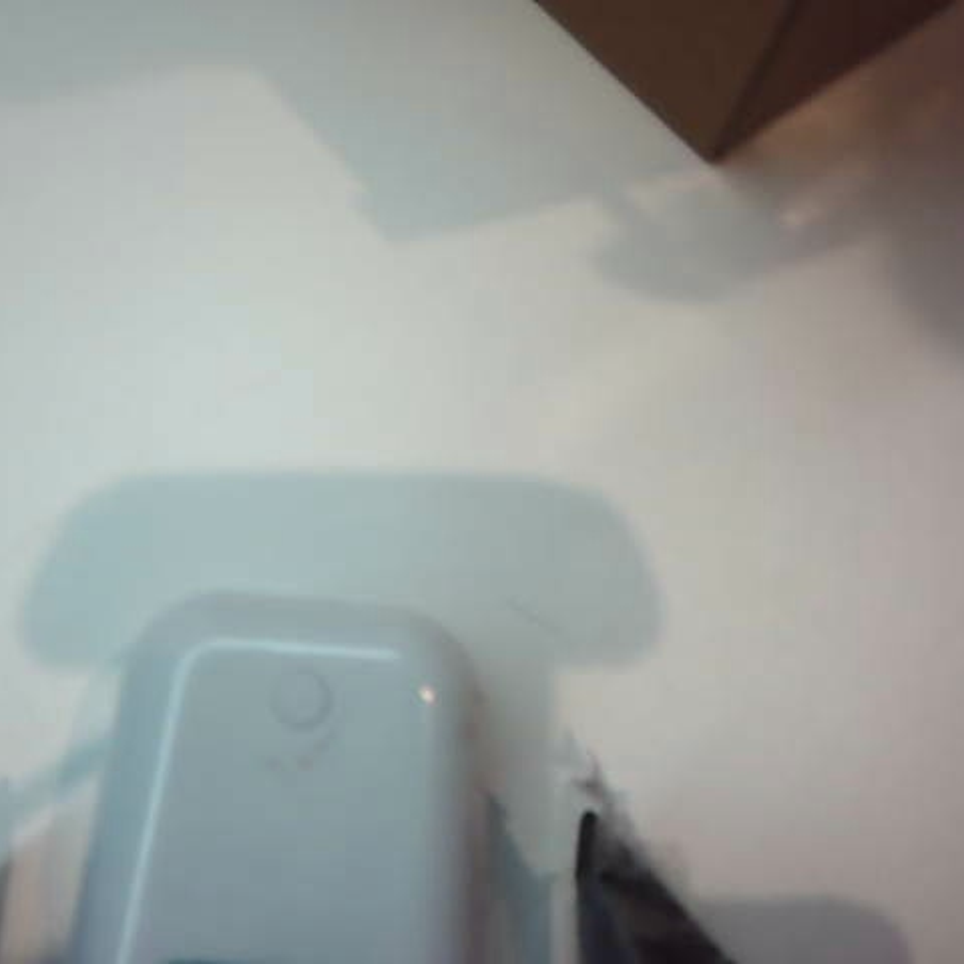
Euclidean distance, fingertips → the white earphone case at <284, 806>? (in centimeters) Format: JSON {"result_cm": 0.4}
